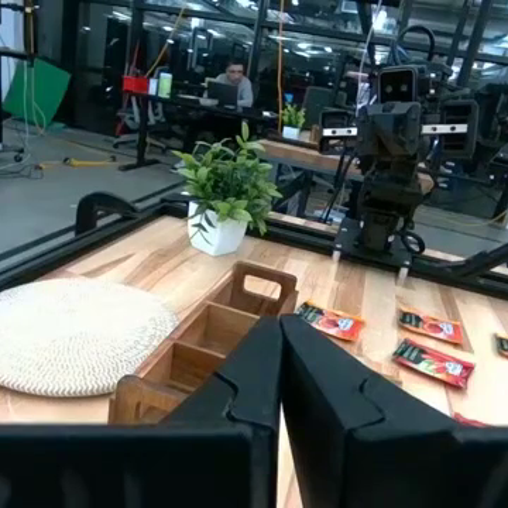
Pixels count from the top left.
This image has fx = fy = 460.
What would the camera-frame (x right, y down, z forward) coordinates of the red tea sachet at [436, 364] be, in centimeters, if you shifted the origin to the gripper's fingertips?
(19.9, 9.4, 37.5)
